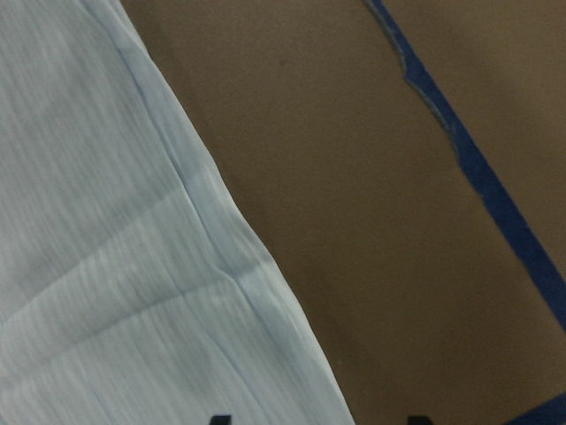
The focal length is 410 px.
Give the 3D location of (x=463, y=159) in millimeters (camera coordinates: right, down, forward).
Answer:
(73, -21, 165)

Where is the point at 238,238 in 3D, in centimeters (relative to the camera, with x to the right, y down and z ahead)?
(-2.0, 1.2, 17.6)

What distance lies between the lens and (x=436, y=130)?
167 mm

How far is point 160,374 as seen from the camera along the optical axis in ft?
0.584

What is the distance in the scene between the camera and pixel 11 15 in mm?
193

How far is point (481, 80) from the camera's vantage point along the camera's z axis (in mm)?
165

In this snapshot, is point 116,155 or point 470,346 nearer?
point 470,346

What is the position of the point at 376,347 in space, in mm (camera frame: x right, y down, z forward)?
(38, 56, 168)

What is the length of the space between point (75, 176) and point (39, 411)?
0.356ft

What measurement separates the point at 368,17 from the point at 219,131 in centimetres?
7.9

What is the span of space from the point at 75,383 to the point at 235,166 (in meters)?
0.121

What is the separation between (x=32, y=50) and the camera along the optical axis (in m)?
0.192

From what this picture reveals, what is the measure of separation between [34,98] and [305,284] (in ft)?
0.497

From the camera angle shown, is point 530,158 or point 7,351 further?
point 7,351

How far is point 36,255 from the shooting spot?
188 mm

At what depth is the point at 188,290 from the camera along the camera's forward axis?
0.582 ft

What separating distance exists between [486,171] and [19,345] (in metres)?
0.219

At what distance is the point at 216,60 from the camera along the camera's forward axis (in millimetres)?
181

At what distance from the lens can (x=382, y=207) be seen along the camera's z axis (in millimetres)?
169

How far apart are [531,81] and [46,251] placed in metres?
0.221
